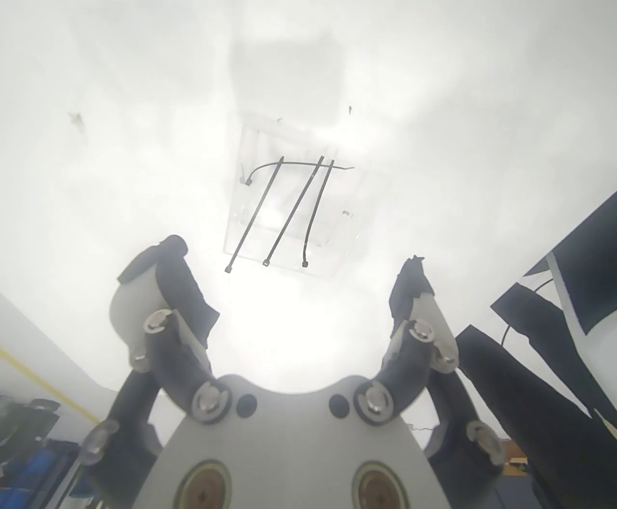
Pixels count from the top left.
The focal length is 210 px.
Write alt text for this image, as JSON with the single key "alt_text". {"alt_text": "View from above a two-fingered gripper facing dark cable ties and a clear plastic sheet on a white surface"}
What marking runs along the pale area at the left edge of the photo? A yellow stripe
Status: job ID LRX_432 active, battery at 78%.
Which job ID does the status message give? The job ID is LRX_432.
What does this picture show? A robot gripper is open above a white surface where four dark cable ties lie on or around a clear, squarish piece of plastic.
Which of the spot at (514, 146) and the spot at (157, 210) is at the front, depth-wise? The spot at (514, 146)
